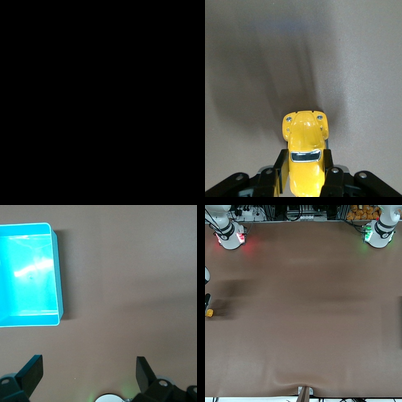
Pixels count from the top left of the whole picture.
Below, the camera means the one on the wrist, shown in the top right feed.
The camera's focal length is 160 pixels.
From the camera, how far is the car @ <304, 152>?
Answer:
13.9 cm
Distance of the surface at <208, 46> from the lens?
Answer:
16.6 cm
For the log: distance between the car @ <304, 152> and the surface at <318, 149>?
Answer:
1.3 cm
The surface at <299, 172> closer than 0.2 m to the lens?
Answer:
Yes
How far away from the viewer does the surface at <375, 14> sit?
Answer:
14.3 cm
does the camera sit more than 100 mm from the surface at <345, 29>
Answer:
Yes
